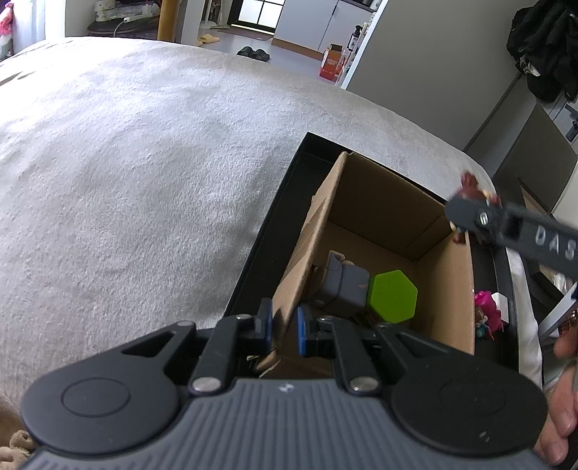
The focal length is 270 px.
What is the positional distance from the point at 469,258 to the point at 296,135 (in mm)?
320

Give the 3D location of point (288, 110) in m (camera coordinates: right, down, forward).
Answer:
(0.005, -0.249, 0.470)

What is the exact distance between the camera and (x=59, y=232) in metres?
0.211

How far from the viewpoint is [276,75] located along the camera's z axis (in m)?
0.576

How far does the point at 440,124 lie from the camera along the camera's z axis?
1.366 meters

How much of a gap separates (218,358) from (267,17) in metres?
3.354

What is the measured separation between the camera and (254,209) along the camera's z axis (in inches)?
11.38

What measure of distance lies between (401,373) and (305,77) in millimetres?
728

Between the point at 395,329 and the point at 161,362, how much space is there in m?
0.076

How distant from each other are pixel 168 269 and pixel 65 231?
0.430 feet

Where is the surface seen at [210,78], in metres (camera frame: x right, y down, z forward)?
(-0.160, -0.346, 0.483)

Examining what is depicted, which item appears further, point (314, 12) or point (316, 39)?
point (316, 39)

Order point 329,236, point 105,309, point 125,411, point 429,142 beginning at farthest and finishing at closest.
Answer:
1. point 429,142
2. point 329,236
3. point 105,309
4. point 125,411

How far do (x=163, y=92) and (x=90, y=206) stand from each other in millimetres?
288

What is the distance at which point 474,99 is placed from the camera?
3.803ft

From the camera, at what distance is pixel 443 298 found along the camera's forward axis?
21.4 cm

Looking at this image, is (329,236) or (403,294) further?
(329,236)

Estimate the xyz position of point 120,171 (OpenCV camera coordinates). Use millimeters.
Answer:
(-198, -83, 272)

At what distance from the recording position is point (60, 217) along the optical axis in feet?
0.721

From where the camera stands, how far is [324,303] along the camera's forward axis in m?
0.218

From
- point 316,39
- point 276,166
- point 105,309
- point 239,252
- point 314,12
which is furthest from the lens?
point 316,39

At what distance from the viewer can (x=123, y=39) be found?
559 mm

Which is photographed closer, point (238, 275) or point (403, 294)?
point (403, 294)
